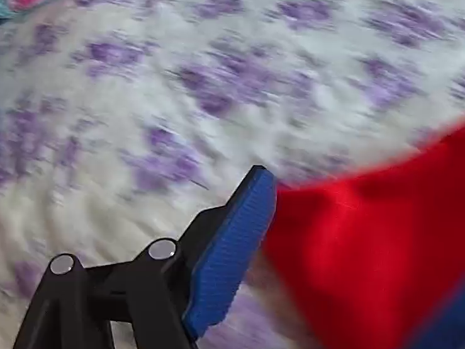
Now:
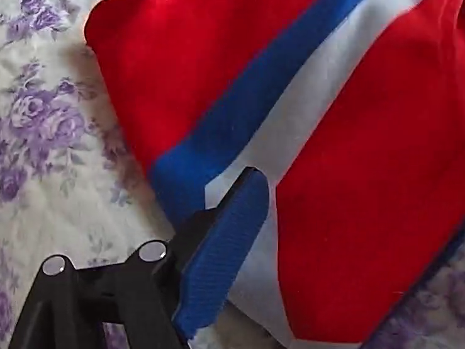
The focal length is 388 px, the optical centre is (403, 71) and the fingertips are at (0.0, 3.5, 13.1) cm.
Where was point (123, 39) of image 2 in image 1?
[307, 243]
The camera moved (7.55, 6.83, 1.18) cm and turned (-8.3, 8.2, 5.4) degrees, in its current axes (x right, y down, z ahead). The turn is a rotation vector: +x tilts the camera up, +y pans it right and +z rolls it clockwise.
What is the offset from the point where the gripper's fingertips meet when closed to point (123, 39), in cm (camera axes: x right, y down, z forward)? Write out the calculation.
Same point in image 1: (307, 243)
Lens distortion: too large to triangulate
Depth by eye ≈ 14.1 cm
Right of the camera ≈ -12.7 cm
Down from the camera ≈ -1.4 cm
From the fingertips = (right, down, depth) - fingertips = (-12.7, -1.4, 14.1) - (0.0, 3.5, 13.1) = (-12.7, -4.9, 1.0) cm
Between the fingers? no
